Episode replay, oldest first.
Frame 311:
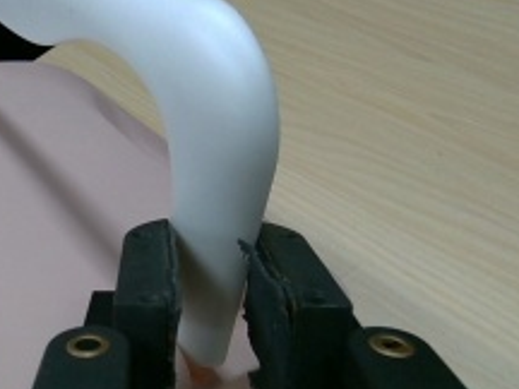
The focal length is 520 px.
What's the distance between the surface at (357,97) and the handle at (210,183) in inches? 15.4
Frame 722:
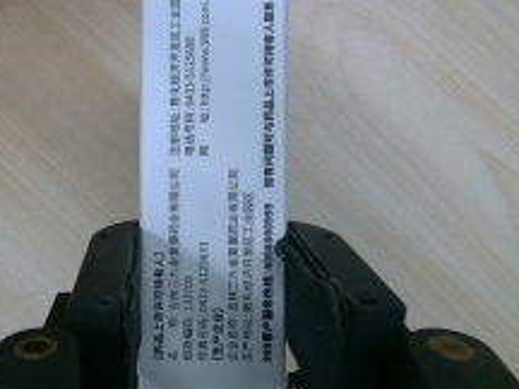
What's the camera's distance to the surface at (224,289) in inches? 3.6
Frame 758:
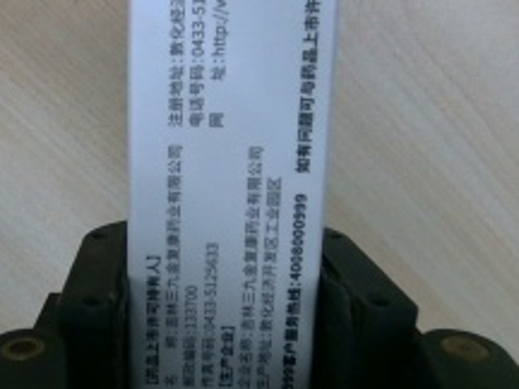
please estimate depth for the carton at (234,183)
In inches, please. 3.1
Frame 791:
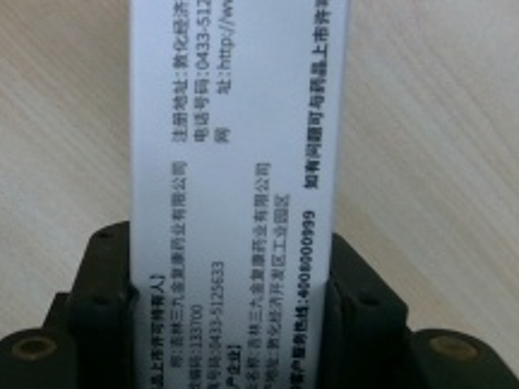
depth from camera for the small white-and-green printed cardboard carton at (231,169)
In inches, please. 2.9
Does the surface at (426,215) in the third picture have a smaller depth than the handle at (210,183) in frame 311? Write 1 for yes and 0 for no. 0
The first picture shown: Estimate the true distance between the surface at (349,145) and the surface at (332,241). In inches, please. 3.6
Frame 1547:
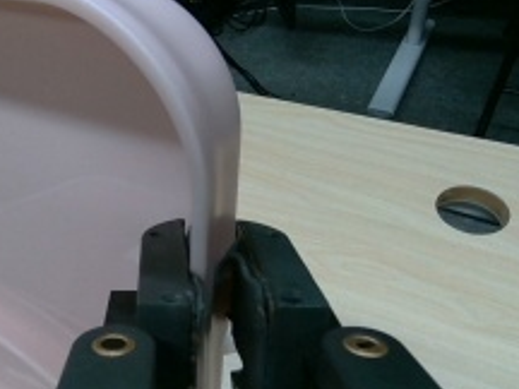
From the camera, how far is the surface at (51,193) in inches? 5.7
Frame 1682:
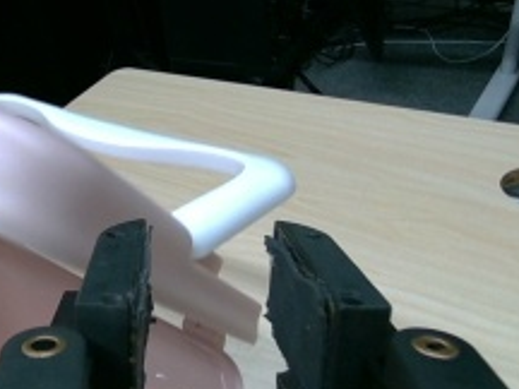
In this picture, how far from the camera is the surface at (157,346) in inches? 10.0
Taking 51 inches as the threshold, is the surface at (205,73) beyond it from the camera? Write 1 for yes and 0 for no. 1
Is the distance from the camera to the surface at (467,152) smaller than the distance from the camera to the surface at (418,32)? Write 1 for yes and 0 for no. 1
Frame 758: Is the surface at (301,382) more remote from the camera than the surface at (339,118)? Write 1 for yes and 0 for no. 0
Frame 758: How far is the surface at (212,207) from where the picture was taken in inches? 3.1
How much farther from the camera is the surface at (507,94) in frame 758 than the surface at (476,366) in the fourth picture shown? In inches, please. 4.4
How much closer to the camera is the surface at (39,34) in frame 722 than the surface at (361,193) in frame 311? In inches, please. 8.1
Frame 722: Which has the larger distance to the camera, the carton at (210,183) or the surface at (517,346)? surface at (517,346)
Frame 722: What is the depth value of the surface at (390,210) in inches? 8.2
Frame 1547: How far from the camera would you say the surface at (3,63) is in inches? 4.9
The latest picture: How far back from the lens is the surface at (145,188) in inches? 20.8
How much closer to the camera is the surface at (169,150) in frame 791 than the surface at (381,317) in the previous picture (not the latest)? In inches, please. 11.1
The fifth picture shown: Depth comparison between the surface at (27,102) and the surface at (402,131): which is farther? surface at (402,131)
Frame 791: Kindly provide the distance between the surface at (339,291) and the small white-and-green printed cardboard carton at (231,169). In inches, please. 1.0
